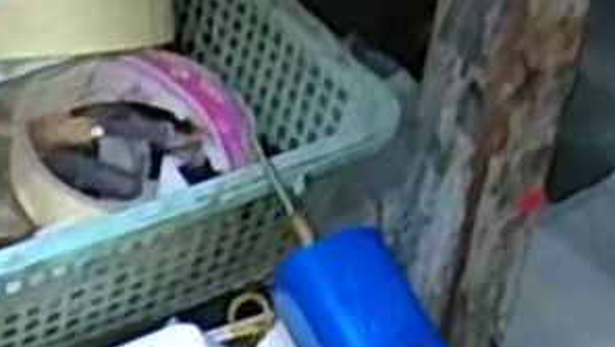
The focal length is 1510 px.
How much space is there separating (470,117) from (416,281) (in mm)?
62

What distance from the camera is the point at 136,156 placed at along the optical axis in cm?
53.8

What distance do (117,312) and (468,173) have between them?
0.445ft

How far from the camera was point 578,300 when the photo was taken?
0.668m

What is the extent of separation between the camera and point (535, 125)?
1.385ft

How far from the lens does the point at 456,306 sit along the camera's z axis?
451 mm

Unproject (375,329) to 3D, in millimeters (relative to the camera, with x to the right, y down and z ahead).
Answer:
(19, 45, 440)

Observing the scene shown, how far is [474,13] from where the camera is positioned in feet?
1.317

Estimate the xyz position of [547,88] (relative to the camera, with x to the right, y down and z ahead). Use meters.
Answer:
(0.064, -0.023, 0.415)

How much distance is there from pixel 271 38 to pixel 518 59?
17.3 centimetres

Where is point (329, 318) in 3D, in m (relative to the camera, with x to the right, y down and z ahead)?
(0.006, 0.043, 0.446)

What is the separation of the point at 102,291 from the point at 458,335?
0.114 metres

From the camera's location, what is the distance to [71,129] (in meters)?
0.542

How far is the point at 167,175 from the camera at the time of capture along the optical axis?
0.538m

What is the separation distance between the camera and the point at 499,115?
413 mm

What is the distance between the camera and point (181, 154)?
544 millimetres
